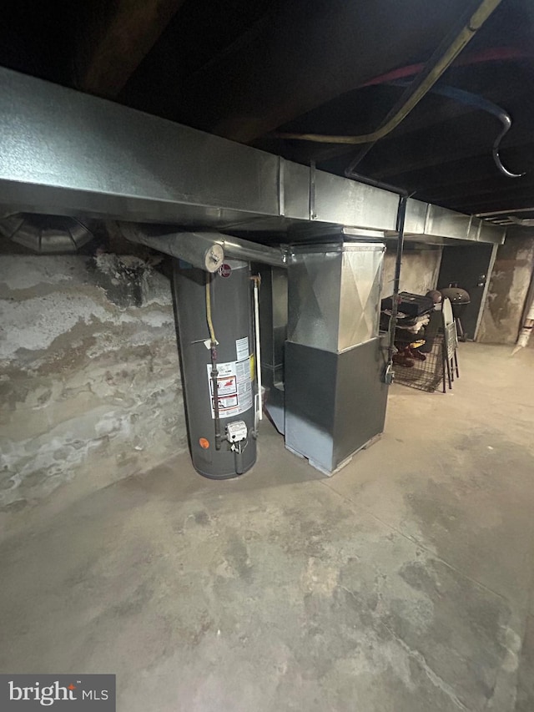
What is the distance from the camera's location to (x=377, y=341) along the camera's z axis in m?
2.17

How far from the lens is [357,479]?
2090 mm

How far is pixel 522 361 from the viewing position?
4.21 metres

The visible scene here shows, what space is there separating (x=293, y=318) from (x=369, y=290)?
0.54 m

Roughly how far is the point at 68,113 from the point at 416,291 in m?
4.89

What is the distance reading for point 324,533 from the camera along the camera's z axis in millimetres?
1688

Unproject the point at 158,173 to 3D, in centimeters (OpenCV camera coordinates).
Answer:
(-31, -53, 86)

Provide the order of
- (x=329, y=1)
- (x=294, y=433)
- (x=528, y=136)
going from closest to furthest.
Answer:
(x=329, y=1), (x=528, y=136), (x=294, y=433)

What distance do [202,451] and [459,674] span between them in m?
1.61

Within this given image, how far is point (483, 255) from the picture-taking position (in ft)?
15.3

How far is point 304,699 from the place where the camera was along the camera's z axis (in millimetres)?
1066

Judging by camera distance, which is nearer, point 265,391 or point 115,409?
point 115,409

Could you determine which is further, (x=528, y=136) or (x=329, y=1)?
(x=528, y=136)

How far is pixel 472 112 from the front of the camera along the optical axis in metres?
0.97

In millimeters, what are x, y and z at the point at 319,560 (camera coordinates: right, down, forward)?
(269, 1053, 1540)

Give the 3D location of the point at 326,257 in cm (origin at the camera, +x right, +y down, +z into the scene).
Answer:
(36, -60, 181)

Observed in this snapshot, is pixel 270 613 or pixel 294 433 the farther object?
pixel 294 433

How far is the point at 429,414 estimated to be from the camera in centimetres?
291

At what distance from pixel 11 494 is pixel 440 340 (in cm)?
405

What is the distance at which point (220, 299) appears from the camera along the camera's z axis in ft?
5.77

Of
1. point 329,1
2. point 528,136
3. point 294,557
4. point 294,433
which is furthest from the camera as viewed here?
point 294,433

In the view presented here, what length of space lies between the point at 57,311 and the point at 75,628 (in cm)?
149

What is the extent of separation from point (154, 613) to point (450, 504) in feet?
5.69
